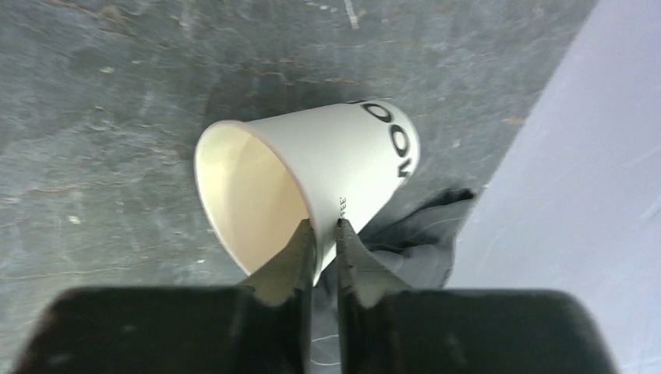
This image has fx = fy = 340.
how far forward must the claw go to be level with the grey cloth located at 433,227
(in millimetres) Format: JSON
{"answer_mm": 141}
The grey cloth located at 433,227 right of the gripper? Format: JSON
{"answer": true}
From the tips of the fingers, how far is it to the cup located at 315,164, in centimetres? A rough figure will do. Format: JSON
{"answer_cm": 3}
